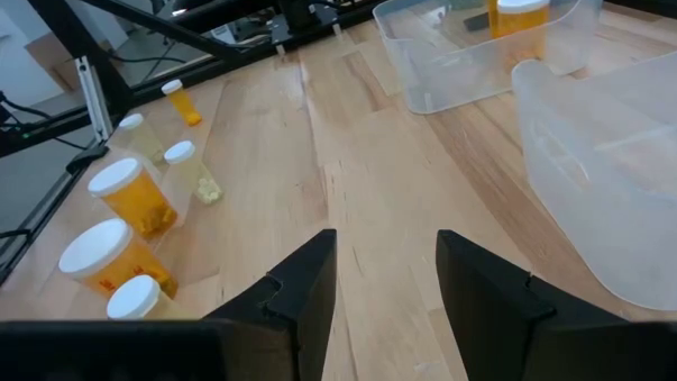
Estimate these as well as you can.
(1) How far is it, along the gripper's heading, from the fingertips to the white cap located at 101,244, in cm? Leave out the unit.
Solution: 11.1
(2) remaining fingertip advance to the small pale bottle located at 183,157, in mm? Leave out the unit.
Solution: 212
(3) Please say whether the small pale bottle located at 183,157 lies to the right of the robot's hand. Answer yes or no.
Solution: No
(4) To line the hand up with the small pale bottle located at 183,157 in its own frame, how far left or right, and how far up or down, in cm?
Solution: 16.4 left / 3.8 down
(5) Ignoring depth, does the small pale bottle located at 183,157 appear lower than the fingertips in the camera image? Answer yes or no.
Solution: No
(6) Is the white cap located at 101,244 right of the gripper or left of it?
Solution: left
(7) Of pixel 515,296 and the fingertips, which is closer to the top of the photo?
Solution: The fingertips
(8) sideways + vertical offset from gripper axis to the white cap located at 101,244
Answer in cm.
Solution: 17.8 left / 6.6 down
